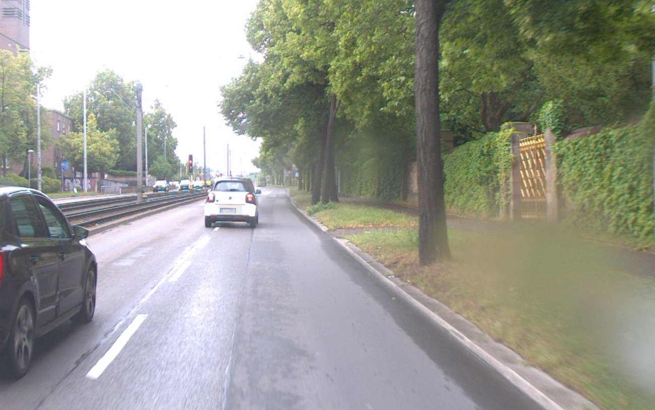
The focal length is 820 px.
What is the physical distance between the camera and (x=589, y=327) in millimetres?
7245

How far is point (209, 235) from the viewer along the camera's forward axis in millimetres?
21769

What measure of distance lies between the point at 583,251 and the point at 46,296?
38.0ft

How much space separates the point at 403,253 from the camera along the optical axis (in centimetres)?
1423

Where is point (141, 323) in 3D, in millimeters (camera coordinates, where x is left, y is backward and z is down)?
(1963, -8557, 1192)

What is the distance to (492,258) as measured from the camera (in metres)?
13.0

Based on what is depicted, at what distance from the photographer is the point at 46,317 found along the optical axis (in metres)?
6.77

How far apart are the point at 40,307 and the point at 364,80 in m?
24.9

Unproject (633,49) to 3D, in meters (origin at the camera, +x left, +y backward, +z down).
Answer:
(-5.32, -14.54, -2.59)

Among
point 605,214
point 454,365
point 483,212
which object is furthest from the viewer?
point 483,212

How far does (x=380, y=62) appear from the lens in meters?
31.5

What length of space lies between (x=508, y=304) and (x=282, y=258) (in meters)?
7.87

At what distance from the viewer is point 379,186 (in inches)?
2044

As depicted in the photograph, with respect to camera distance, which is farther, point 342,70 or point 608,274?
point 342,70

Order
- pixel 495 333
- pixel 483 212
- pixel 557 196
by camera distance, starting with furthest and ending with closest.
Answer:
pixel 483 212 > pixel 557 196 > pixel 495 333

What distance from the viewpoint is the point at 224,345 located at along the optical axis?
7480 mm

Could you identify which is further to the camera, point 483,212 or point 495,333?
point 483,212

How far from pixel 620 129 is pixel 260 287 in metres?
9.93

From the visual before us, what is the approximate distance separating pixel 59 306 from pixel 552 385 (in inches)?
163

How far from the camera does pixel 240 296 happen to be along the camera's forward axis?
1061cm

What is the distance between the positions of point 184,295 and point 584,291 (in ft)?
16.2

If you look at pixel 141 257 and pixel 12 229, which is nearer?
pixel 12 229

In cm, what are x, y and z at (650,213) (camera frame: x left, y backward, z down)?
(-627, -1635, 16)
